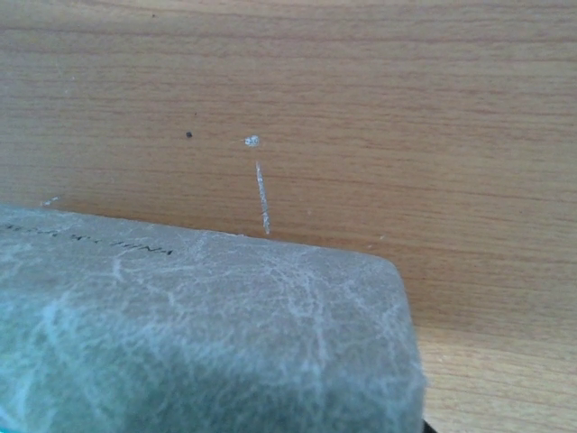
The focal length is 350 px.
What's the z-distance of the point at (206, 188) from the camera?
Close to 0.123 meters.
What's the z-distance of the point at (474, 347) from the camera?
Close to 0.104 meters.
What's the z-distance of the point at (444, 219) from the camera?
Close to 0.104 meters.
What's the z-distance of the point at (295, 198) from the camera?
Close to 0.115 meters.
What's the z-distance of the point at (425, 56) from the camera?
Close to 0.102 meters.
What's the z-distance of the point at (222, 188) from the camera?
Close to 0.122 meters.
